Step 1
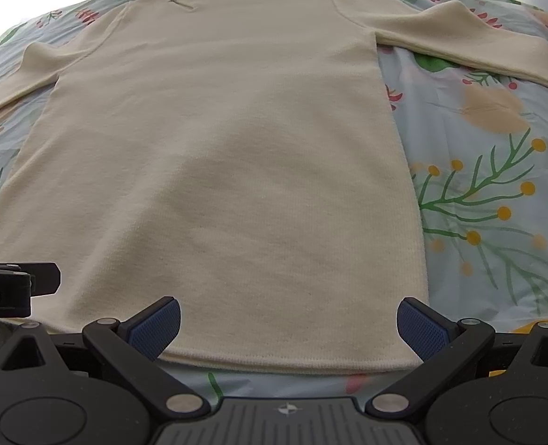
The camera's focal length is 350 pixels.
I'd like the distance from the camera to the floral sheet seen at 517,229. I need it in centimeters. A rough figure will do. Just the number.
20
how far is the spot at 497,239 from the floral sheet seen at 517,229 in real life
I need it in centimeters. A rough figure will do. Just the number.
2
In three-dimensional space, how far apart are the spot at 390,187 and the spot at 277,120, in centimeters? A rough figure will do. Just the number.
11
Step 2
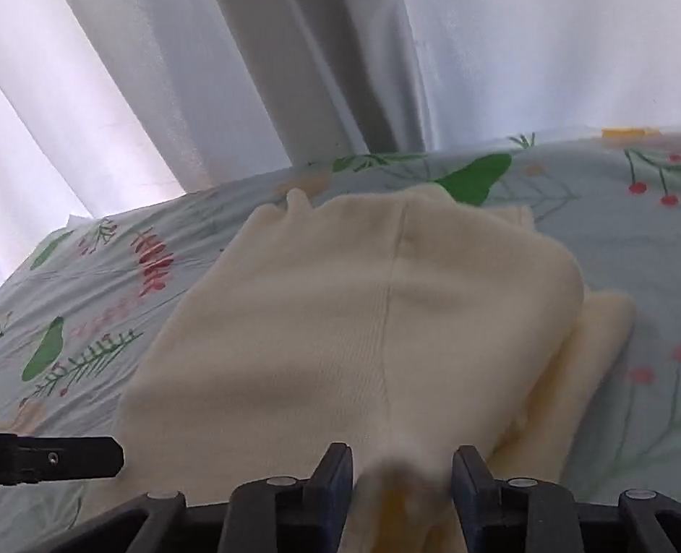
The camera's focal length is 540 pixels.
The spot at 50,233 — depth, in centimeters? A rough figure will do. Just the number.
78
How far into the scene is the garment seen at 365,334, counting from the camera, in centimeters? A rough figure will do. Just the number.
24
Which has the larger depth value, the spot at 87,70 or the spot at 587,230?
spot at 87,70
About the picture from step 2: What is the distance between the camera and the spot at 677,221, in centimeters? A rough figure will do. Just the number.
28
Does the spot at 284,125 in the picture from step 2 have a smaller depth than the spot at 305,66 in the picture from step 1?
No.
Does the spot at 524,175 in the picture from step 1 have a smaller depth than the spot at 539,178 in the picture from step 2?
Yes.
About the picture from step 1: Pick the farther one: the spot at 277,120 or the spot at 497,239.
spot at 277,120
